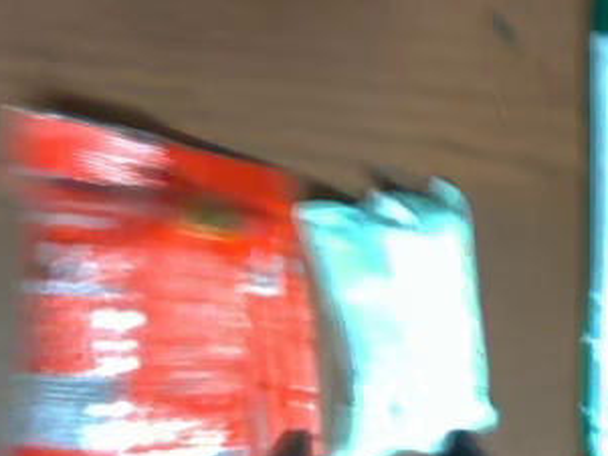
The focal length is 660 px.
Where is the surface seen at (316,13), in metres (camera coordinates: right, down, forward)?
(0.007, -0.106, 0.326)

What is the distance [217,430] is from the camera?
0.291 m

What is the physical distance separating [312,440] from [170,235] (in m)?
0.125

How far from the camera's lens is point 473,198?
346mm

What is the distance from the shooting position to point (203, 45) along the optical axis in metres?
0.315

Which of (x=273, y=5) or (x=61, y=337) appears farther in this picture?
(x=273, y=5)

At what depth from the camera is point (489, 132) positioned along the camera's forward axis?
347mm

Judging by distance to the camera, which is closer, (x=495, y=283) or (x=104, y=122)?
(x=104, y=122)

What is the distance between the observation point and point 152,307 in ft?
0.915

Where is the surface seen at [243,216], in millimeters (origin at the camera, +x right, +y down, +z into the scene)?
(-26, -5, 294)

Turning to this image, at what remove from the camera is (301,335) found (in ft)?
1.046

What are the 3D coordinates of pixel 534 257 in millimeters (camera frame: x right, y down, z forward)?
(128, 16, 354)

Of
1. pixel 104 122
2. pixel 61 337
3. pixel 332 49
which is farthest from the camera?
pixel 332 49

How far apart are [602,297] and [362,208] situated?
0.153 m

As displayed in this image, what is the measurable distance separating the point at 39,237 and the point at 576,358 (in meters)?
0.285

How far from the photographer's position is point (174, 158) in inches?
11.84

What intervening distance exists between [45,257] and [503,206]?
22.7 centimetres

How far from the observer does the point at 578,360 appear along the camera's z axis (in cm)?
36.2

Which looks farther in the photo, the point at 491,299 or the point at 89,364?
the point at 491,299

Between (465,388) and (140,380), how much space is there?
0.156m

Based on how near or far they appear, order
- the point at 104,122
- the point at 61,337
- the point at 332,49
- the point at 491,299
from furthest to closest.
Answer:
1. the point at 491,299
2. the point at 332,49
3. the point at 104,122
4. the point at 61,337

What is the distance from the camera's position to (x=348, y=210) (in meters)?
0.318

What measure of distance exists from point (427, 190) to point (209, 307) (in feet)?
0.426
